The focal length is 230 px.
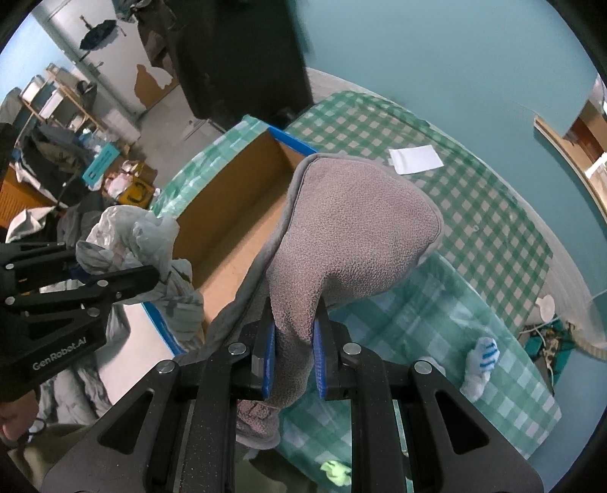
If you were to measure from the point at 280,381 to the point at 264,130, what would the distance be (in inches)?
12.20

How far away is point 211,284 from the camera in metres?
0.37

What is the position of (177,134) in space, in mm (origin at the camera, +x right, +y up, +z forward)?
(-976, 939, 1634)

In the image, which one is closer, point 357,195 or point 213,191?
point 357,195

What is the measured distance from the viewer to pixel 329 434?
0.842 ft

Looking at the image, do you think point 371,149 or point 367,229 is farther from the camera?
point 371,149

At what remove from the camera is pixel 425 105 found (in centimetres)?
64.9

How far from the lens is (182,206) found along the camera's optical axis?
1.415 feet

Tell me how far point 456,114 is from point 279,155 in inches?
26.85

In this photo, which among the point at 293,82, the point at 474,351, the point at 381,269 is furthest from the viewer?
the point at 293,82

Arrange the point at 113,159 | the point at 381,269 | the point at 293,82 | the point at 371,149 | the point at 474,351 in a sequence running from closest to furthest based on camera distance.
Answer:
the point at 381,269 < the point at 474,351 < the point at 371,149 < the point at 293,82 < the point at 113,159

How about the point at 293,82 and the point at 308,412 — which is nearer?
the point at 308,412

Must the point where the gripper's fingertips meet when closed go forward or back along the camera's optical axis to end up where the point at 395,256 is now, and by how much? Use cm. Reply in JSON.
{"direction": "back", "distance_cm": 1.8}

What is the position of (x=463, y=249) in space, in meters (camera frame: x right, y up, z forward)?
(0.530, -0.013, 0.595)

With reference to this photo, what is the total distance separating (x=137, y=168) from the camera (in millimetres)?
1382

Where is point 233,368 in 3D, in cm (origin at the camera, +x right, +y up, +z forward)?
(-2.0, -4.0, 6.7)

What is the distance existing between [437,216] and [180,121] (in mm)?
2204

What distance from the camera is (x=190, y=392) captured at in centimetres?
6.0

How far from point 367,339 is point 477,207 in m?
0.68

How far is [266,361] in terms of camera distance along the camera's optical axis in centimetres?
7.2

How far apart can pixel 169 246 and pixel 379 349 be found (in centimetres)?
28.6

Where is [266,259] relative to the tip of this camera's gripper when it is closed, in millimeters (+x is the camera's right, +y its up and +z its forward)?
(-17, 28, 7)

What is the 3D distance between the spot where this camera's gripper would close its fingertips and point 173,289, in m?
0.10

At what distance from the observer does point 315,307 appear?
101 millimetres

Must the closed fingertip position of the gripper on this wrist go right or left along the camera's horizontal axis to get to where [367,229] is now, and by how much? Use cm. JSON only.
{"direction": "right", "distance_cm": 3.6}

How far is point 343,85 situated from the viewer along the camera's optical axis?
88.0cm

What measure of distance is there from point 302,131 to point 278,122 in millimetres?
362
